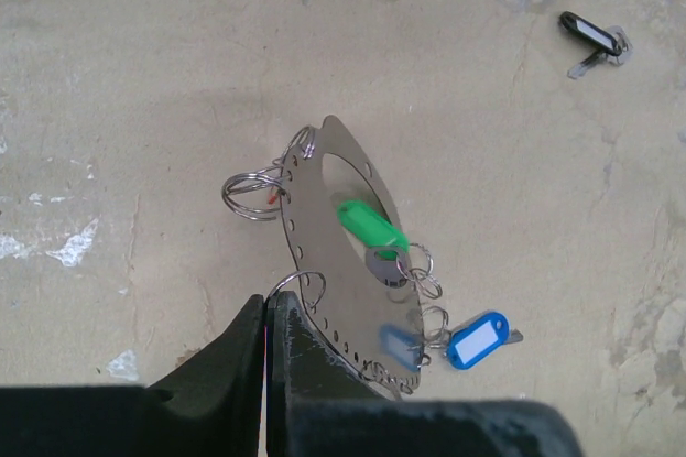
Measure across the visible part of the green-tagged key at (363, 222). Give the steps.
Real size ≈ 3.9 cm
Edges: (341, 204), (392, 246)
Size in the image = √((392 - 341)² + (246 - 204)²) = 66 px
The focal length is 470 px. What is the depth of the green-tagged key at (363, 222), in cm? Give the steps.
Distance from the camera = focal length · real size / size in the image = 470 · 3.9 / 66 = 27.8 cm
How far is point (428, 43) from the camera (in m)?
0.292
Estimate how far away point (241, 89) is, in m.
0.269
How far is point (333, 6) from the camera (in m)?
0.279
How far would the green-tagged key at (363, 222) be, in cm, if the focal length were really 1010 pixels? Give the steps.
Distance from the camera = focal length · real size / size in the image = 1010 · 3.9 / 66 = 59.7 cm
